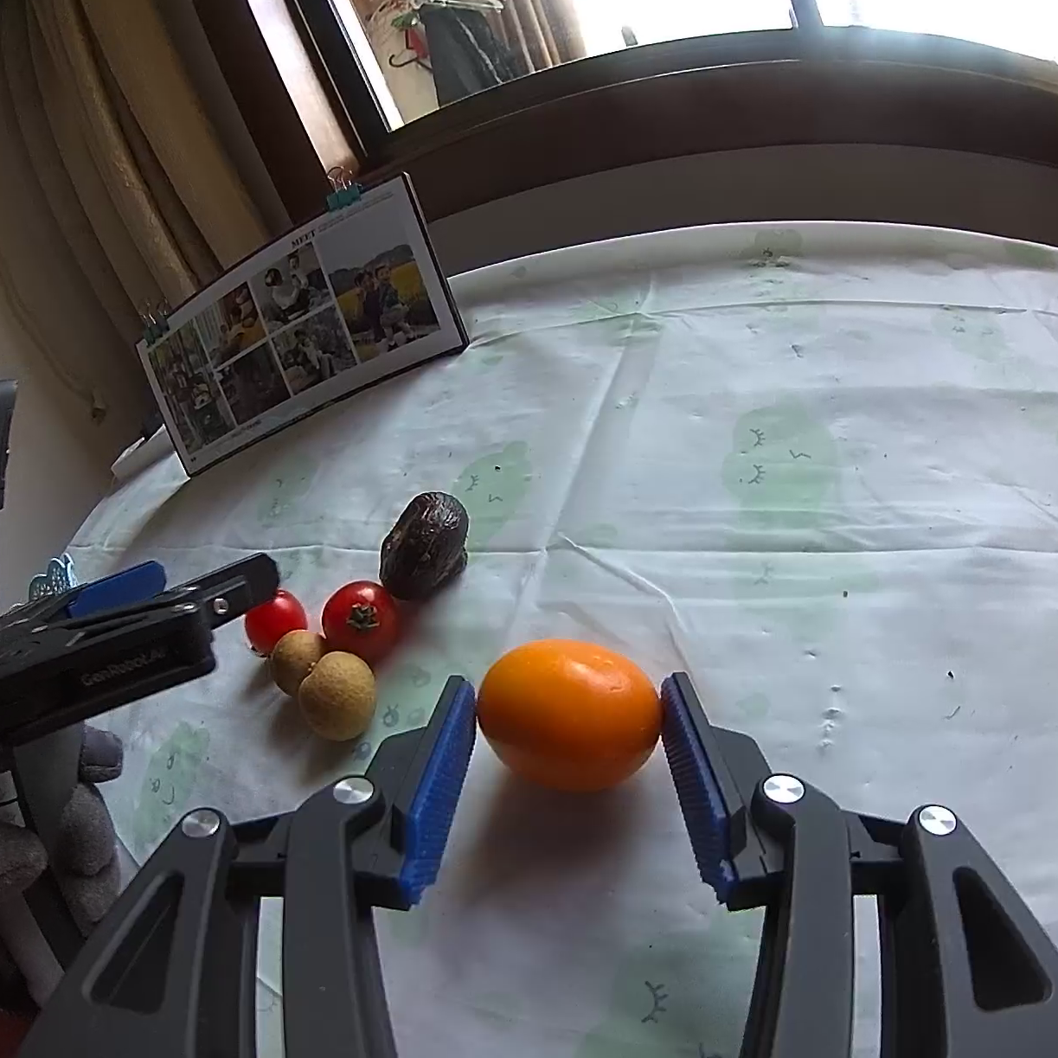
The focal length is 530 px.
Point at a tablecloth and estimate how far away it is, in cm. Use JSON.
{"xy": [875, 502], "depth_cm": 15.9}
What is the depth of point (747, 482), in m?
0.18
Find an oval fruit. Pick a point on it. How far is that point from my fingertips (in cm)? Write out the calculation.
Where the fingertips would meet: at (571, 698), depth ≈ 12.9 cm
Oval fruit: at (570, 714), depth ≈ 10.7 cm
Forward = object depth - fingertip depth = 10.7 - 12.9 = -2.2 cm
Right of the fingertips ≈ 0.0 cm
Down from the fingertips ≈ -0.3 cm
Straight-line distance = sqrt(forward^2 + right^2 + down^2) = sqrt((-2.2)^2 + 0.0^2 + (-0.3)^2) = 2.2 cm
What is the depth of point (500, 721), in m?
0.11
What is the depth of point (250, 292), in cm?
32.7
